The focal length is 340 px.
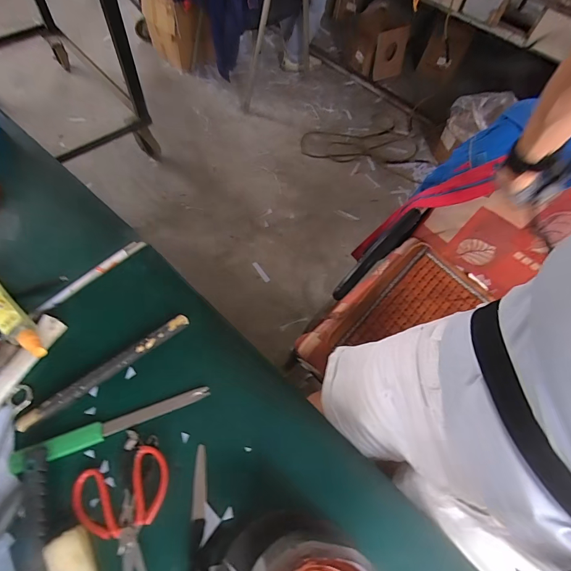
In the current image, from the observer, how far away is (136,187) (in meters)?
1.51

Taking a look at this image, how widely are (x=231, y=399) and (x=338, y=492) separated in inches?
7.47

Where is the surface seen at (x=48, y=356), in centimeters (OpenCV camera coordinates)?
(-36.4, 10.8, 50.0)

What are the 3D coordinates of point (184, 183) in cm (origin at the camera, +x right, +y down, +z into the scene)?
(-48.2, -48.5, 157.8)

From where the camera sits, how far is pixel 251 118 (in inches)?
74.41

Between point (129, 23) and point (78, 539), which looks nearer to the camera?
point (78, 539)

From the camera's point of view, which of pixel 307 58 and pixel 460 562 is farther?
pixel 307 58

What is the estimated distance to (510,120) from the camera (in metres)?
0.70

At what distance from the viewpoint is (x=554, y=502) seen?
0.30 metres

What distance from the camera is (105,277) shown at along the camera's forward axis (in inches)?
22.88

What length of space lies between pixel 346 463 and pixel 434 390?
18.1 centimetres

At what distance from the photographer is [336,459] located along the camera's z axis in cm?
49.8

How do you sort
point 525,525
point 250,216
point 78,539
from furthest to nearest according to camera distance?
1. point 250,216
2. point 78,539
3. point 525,525

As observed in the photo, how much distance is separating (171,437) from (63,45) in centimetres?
216.2

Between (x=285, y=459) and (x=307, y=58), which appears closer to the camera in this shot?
(x=285, y=459)

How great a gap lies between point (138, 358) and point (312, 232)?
1137 millimetres

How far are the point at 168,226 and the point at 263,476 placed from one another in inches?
48.56

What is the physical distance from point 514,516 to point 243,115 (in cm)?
199.9

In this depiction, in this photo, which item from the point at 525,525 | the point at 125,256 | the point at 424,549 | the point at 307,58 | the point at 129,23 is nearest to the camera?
the point at 525,525

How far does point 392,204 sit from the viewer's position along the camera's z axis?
1692 mm

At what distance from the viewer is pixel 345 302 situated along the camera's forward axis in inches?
33.30

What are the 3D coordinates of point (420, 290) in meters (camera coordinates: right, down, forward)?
(0.326, 0.010, 0.869)

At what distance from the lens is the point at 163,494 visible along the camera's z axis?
44.0cm
